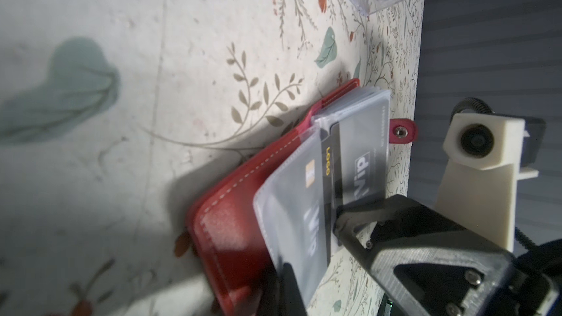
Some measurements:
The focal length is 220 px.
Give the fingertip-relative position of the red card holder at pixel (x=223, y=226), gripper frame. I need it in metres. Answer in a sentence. The red card holder is 0.02 meters left, 0.03 meters up and 0.01 meters back.
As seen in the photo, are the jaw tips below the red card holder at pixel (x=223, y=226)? Yes.
